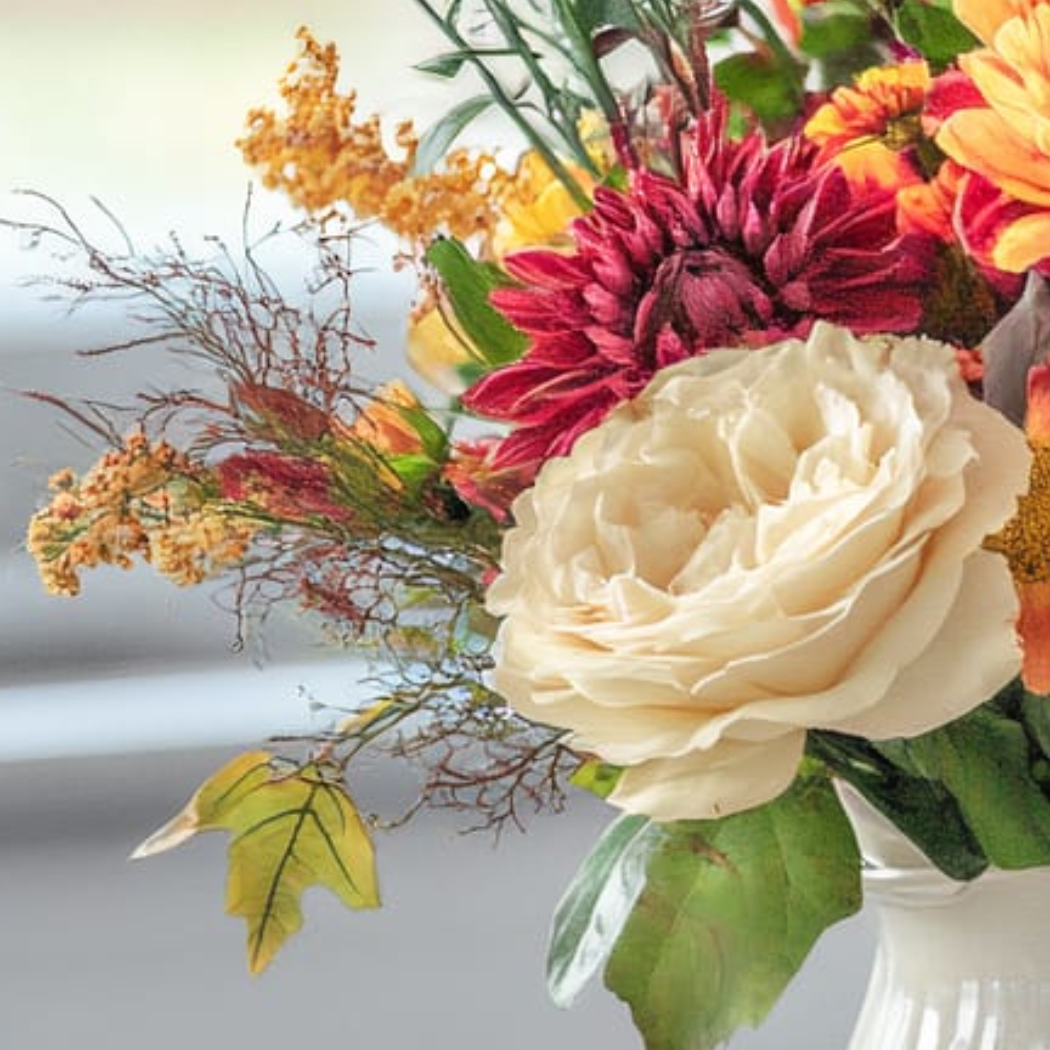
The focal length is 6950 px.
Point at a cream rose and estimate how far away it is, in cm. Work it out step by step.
Pixel: (761, 565)
Edges: (504, 701), (1017, 431)
Apparent size = √((1017 − 504)² + (701 − 431)²) = 580 px
True size ≈ 10.3 cm
Distance = focal length × true size / apparent size = 6950 × 10.3 / 580 = 123.4 cm
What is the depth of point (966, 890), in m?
1.346
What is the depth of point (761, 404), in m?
1.242
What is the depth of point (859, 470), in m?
1.225
